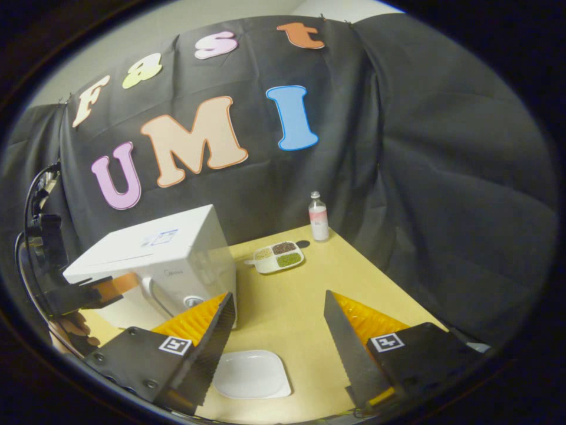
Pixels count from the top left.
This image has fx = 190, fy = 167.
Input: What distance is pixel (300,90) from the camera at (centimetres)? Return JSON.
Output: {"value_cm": 57.7}
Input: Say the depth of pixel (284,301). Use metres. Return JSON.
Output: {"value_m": 0.411}
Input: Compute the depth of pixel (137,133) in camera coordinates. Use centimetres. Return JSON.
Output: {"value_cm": 50.0}
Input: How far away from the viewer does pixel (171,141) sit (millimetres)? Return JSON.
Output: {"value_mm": 555}
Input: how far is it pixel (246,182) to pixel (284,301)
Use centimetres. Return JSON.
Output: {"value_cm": 47.9}
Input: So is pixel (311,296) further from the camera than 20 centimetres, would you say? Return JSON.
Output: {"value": true}
